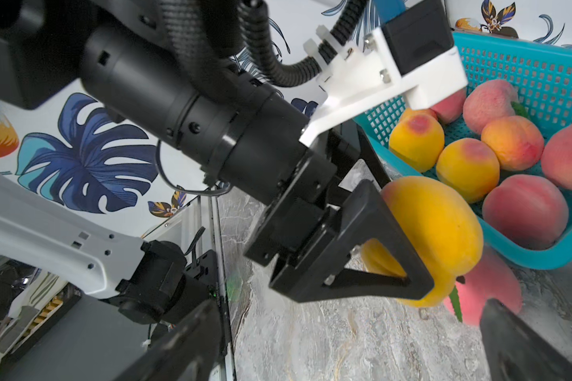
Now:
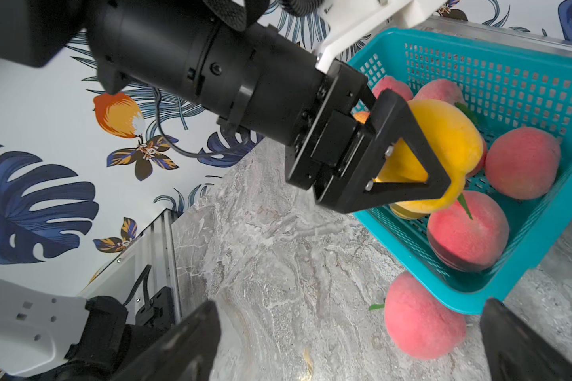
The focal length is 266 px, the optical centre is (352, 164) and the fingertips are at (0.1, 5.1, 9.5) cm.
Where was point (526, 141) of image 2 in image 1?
out of view
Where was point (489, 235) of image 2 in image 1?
[550, 212]
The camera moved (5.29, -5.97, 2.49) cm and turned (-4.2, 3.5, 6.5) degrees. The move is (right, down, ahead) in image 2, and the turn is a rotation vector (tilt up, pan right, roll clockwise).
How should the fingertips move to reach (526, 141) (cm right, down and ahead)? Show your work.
In image 1: out of view, so can't triangulate
Estimated depth ≈ 27.7 cm
Right of the camera ≈ 18.2 cm
Down from the camera ≈ -2.2 cm
From the fingertips = (right, down, depth) - fingertips = (18.2, -2.2, 27.7) - (0.1, 5.1, 9.5) = (18.1, -7.3, 18.2) cm
If I closed now, would that point be between the fingertips? no
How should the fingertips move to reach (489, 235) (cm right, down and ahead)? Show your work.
In image 1: (550, 212)
Lens distortion: small
Without the rotation = (550, 212) rotated by (4.2, -3.5, -6.5) degrees = (527, 170)
Shift in y = 170 - 235 = -65 px
Pixels from centre = 170 - 164 = 6 px
Depth = (focal length * move down - pixels from centre * move ahead) / shift = (266 * (-5.97) - 6 * 2.49) / (-65) = (-1588.02 - 14.94) / (-65) = -1602.96 / (-65) = 24.7 cm
Right of the camera ≈ 12.7 cm
Down from the camera ≈ 6.2 cm
From the fingertips = (right, down, depth) - fingertips = (12.7, 6.2, 24.7) - (0.1, 5.1, 9.5) = (12.6, 1.1, 15.2) cm
If I closed now, would that point be between the fingertips? no
